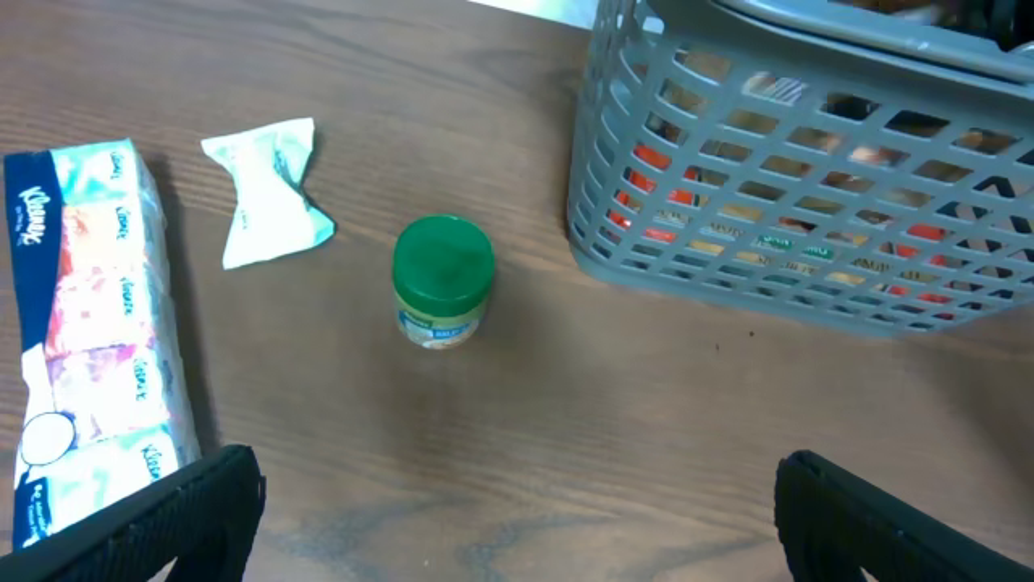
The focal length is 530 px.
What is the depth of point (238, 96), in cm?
47.3
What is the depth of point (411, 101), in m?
0.510
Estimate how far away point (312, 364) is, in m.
0.371
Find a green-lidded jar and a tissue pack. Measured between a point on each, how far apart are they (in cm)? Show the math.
Green-lidded jar: at (443, 278), depth ≈ 33.1 cm
Tissue pack: at (89, 324), depth ≈ 30.4 cm
Difference in the image plane ≈ 20.6 cm
Depth difference = 33.1 − 30.4 = 2.7 cm
Total distance = √(difference in the image plane² + depth difference²) = √(20.6² + 2.7²) = 20.8 cm
